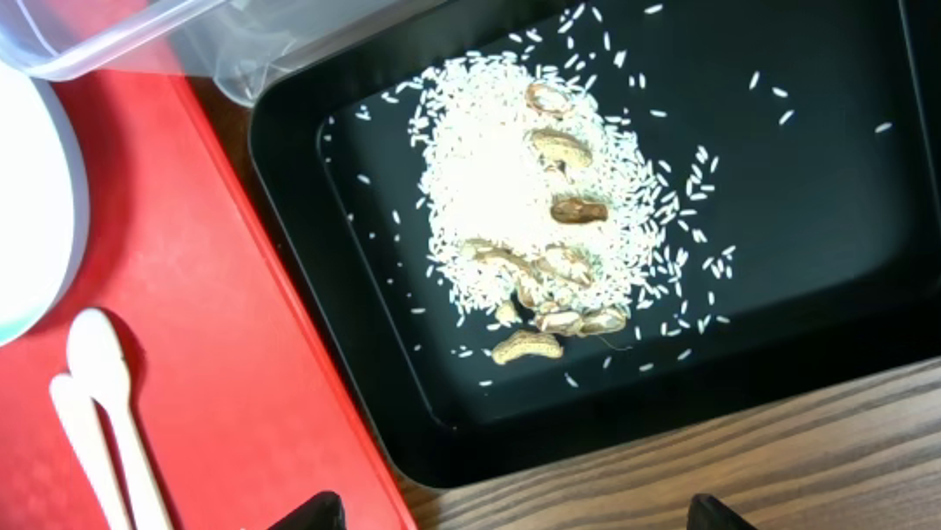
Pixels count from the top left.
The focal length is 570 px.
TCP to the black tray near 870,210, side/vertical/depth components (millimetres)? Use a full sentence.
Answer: The fingertips will meet the black tray near 870,210 after a gripper-frame move of 150 millimeters right, 12 millimeters up and 163 millimeters forward.
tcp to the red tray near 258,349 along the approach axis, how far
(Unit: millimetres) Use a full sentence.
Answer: The along-axis distance from the fingertips to the red tray near 258,349 works out to 183 millimeters.
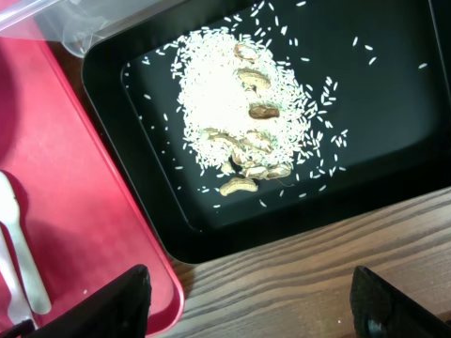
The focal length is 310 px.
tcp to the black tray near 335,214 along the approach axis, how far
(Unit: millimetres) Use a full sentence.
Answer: The along-axis distance from the fingertips to the black tray near 335,214 works out to 137 millimeters.
